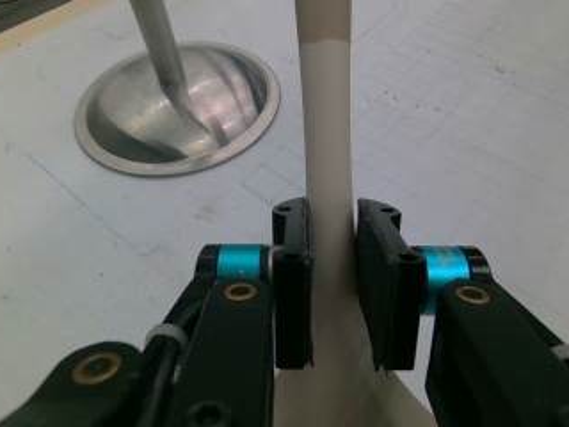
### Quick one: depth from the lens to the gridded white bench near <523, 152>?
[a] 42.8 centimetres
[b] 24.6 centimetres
[b] 24.6 centimetres

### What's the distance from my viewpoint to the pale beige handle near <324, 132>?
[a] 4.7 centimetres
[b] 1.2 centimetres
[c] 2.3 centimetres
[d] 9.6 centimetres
[d] 9.6 centimetres

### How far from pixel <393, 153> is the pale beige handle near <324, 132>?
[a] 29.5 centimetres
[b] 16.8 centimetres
[b] 16.8 centimetres

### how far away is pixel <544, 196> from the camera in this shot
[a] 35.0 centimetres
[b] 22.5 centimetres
[b] 22.5 centimetres

